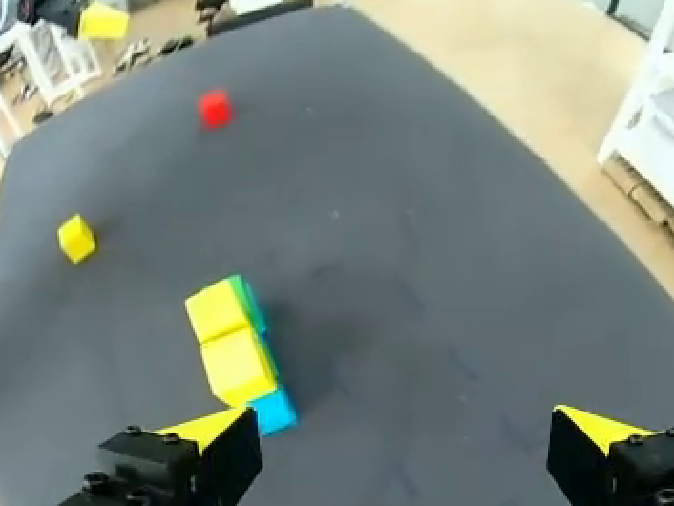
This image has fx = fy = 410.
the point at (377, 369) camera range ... 0.288 metres
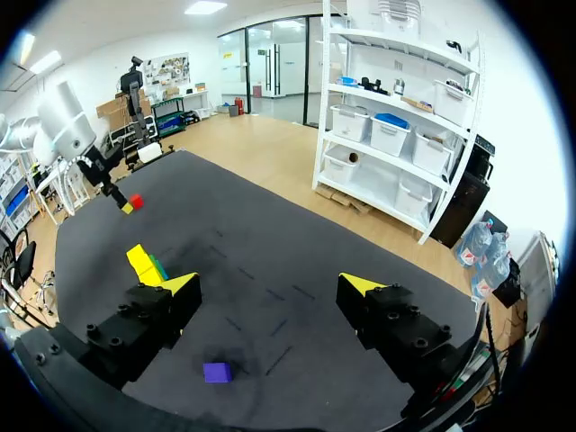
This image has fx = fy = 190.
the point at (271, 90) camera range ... 3.253 metres
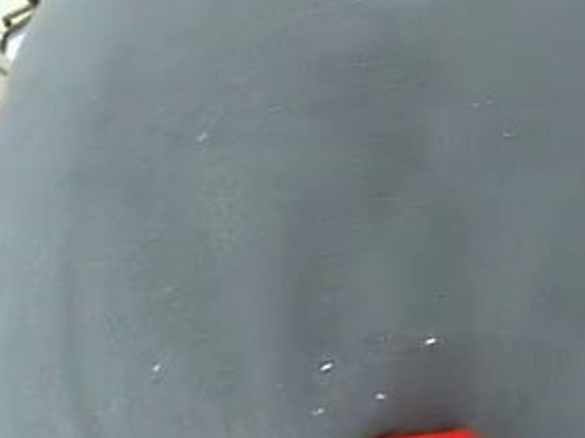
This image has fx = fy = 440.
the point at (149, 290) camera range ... 0.138 metres
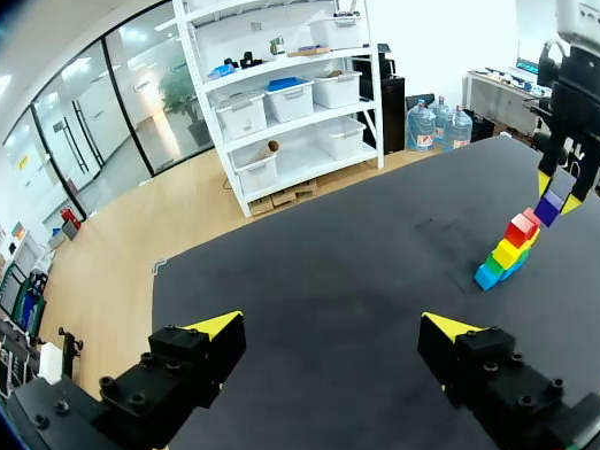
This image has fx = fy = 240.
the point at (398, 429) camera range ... 0.184 metres
